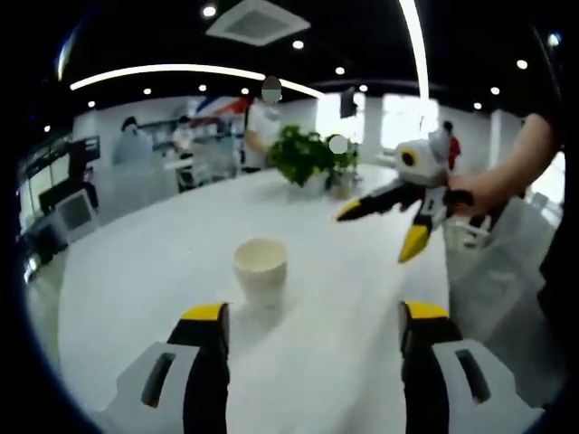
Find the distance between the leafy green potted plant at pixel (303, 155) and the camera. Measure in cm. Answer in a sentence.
In this image, the depth of the leafy green potted plant at pixel (303, 155) is roughly 70.4 centimetres.
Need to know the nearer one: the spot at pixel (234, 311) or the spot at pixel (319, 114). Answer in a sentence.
In this photo, of the spot at pixel (234, 311) and the spot at pixel (319, 114), the one closer to the camera is the spot at pixel (234, 311).
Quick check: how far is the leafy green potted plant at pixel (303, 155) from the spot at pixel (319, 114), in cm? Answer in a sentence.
The Euclidean distance from the leafy green potted plant at pixel (303, 155) to the spot at pixel (319, 114) measures 501.3 centimetres.
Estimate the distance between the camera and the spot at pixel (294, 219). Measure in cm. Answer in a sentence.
From the lens, the spot at pixel (294, 219) is about 61.4 centimetres away.
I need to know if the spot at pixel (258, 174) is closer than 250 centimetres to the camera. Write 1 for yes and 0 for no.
1
